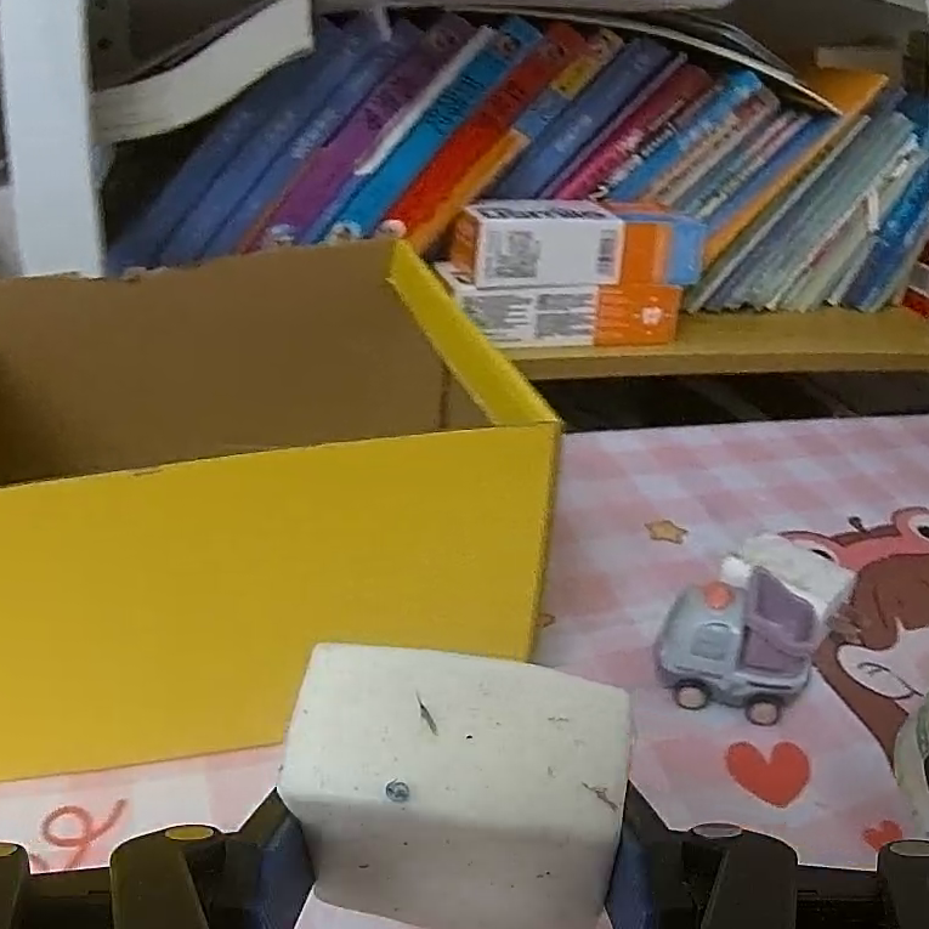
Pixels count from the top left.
Question: Would turning the camera right reduce the error in centring the yellow box at (83, 537)?
Answer: No.

Question: If you counted objects on each side of the photo's vertical midline, which side's count, left or right, would leave out the yellow box at (83, 537)?
Answer: Right.

Question: When packing a bag, which of the scuffed white block at (454, 794) or the yellow box at (83, 537) is the bulkier item to fit in?
Answer: The yellow box.

